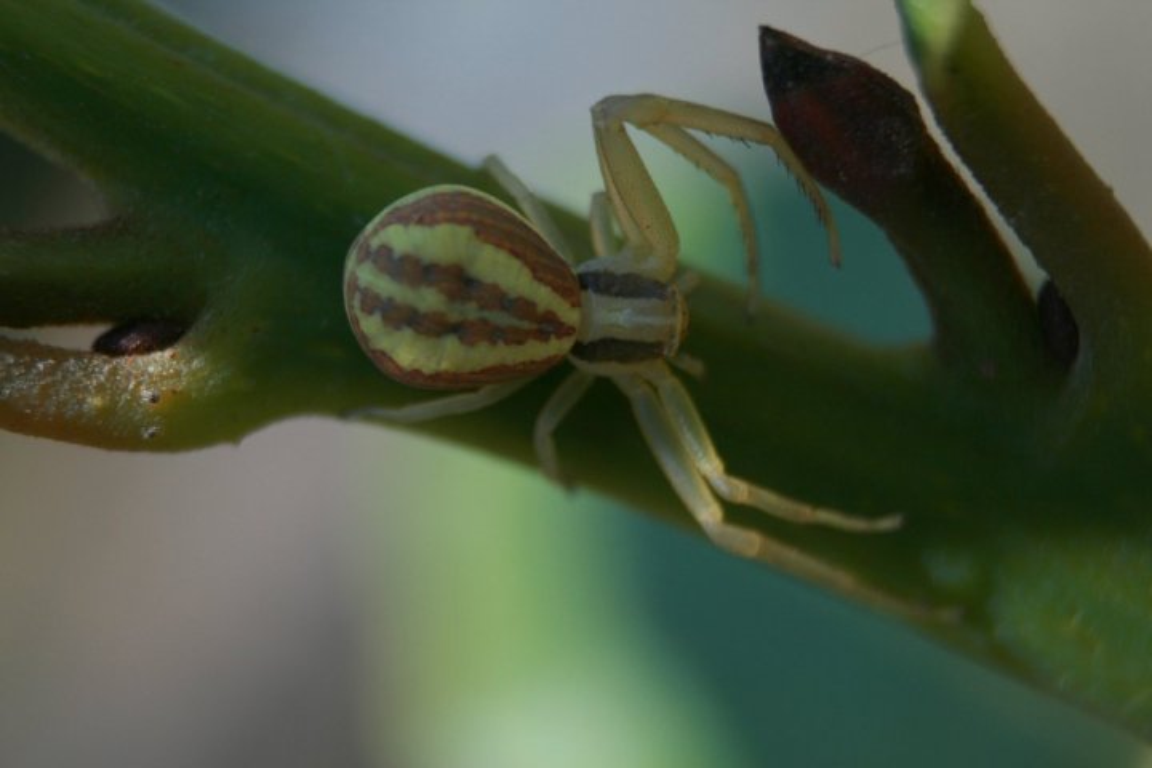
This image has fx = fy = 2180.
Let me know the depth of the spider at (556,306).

Approx. 0.048m.

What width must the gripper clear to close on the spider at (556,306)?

Approx. 0.008m.

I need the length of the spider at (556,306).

Approx. 0.012m.

